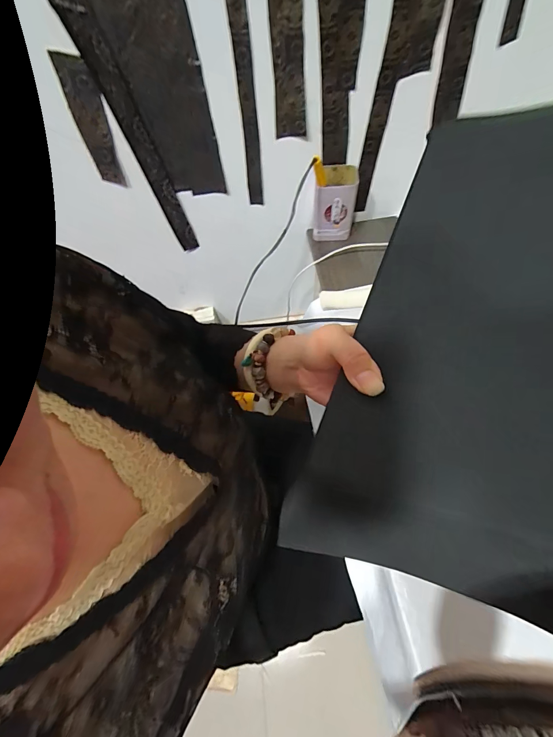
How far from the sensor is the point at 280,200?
0.632 m

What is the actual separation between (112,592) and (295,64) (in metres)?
0.638

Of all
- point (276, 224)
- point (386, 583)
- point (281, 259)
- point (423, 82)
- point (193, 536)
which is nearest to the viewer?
point (193, 536)

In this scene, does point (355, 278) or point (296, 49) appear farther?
point (355, 278)

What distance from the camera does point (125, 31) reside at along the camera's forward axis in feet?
1.396

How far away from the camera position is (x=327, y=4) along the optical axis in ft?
1.429

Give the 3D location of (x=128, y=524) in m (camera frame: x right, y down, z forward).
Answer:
(-0.096, 0.102, 0.220)

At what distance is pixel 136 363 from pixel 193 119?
454mm

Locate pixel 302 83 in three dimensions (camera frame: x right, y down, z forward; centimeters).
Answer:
(3.7, -41.6, 49.5)

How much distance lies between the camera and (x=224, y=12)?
16.57 inches

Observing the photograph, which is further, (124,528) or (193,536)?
(193,536)

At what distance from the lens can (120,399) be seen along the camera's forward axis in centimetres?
24.0

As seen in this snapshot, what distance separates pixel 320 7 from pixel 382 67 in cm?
11.9

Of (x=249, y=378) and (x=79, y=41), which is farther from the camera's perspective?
(x=79, y=41)

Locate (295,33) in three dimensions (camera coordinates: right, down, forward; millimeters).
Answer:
(24, -439, 443)

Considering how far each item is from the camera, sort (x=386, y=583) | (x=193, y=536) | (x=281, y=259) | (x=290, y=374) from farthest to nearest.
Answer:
(x=281, y=259), (x=386, y=583), (x=290, y=374), (x=193, y=536)

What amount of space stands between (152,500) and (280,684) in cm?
100.2

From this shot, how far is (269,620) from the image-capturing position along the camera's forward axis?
0.489 meters

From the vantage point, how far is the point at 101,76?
17.96 inches

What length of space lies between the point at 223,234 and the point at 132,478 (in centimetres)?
60.6

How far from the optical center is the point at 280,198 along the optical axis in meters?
0.629

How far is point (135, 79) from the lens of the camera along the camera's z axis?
1.532 ft

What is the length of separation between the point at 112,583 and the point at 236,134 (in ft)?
2.008
